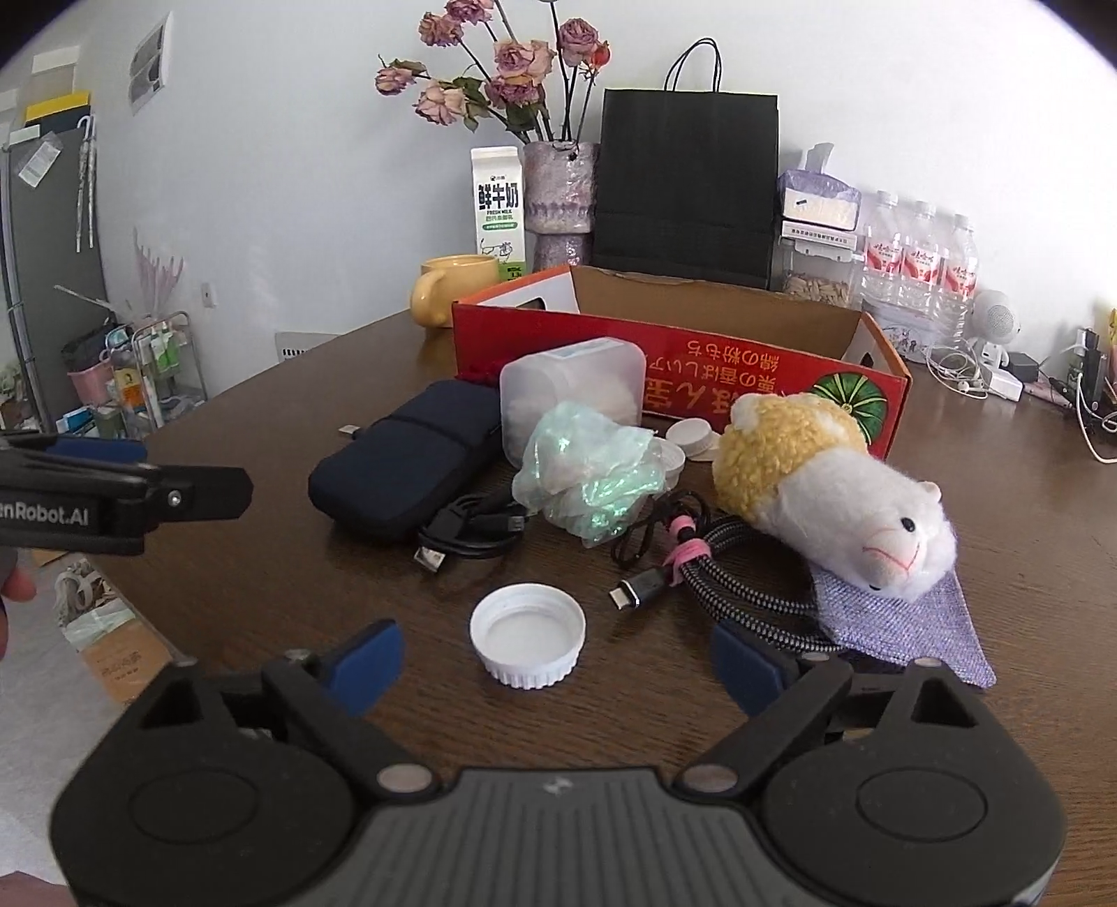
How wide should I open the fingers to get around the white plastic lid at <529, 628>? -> Close to 1.6 inches.
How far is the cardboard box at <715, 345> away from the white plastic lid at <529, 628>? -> It comes to 8.3 inches.
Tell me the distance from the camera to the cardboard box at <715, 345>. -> It's 11.8 inches away.
